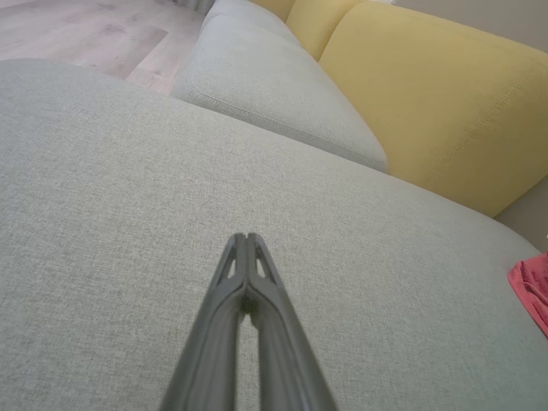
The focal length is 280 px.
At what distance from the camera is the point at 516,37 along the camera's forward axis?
3.068ft

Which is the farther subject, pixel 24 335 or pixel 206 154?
pixel 206 154

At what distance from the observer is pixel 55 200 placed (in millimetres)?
187

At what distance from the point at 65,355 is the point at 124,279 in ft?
0.170

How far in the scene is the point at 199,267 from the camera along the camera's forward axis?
0.201m

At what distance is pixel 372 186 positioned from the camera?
437 mm

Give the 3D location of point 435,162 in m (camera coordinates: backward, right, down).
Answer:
(-0.709, 0.384, -0.103)

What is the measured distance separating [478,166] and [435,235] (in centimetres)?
40.7

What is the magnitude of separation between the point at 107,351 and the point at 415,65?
990 millimetres

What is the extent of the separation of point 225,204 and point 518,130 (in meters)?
0.695

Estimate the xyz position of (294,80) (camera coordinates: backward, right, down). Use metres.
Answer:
(-0.783, 0.055, -0.341)

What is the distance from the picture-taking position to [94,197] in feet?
0.669

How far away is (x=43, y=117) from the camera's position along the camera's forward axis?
24.9 cm

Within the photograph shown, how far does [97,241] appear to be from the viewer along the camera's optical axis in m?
0.180

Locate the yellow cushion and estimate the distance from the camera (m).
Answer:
[450,103], 0.704 m

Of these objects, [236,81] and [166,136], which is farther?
[236,81]

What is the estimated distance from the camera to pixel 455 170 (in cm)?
69.7

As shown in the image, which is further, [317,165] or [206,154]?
[317,165]
